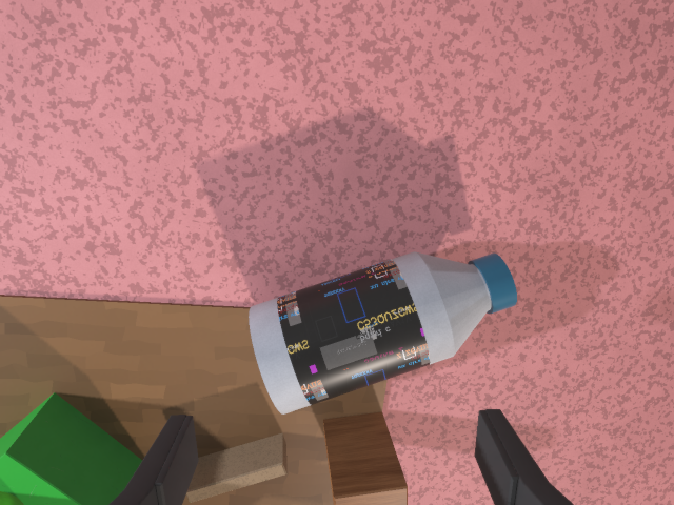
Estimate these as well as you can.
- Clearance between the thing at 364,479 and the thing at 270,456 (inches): 1.0
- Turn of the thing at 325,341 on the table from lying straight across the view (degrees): 17
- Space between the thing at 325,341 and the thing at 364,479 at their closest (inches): 1.5
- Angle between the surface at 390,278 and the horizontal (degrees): 67
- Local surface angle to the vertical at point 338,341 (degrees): 67
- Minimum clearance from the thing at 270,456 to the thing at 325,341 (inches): 1.7
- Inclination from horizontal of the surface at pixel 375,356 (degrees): 2
